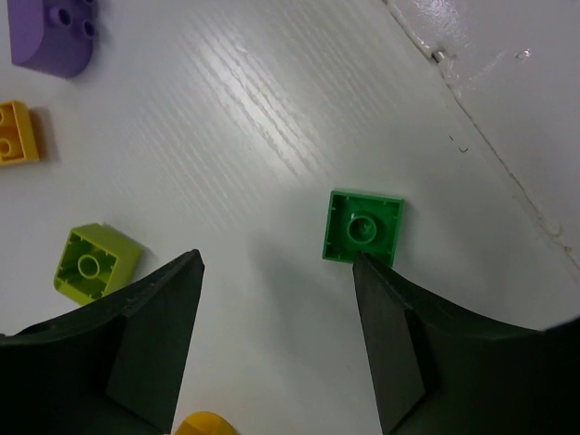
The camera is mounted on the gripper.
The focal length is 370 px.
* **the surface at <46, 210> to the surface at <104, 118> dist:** 7.0 cm.
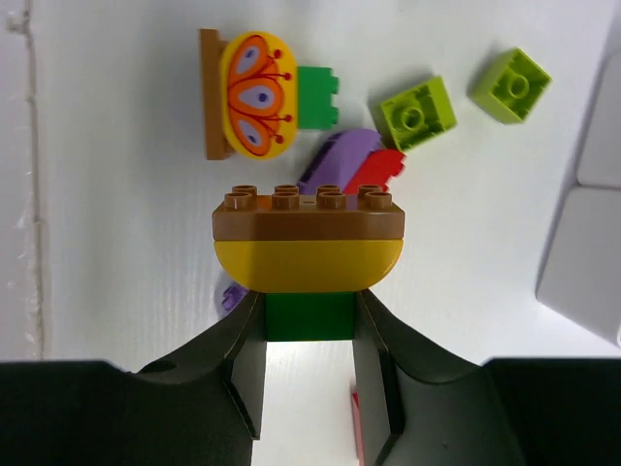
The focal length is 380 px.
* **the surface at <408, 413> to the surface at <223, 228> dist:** 8.3 cm.
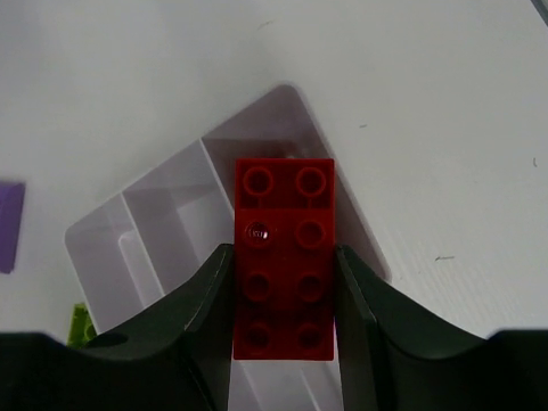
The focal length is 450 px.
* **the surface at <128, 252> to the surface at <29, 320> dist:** 8.3 cm.
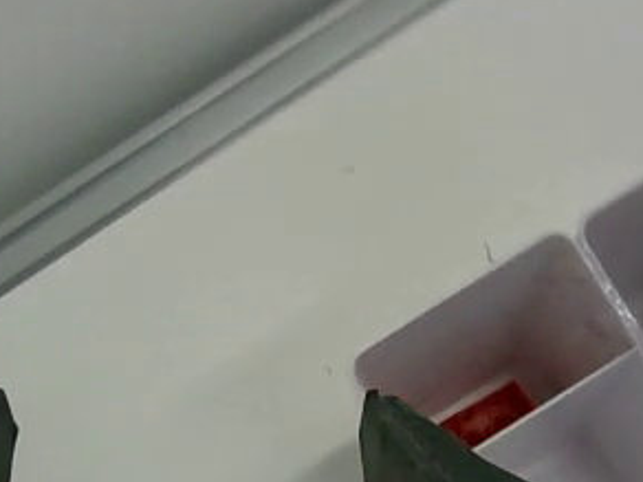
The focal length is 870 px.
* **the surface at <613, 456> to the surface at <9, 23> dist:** 35.8 cm.
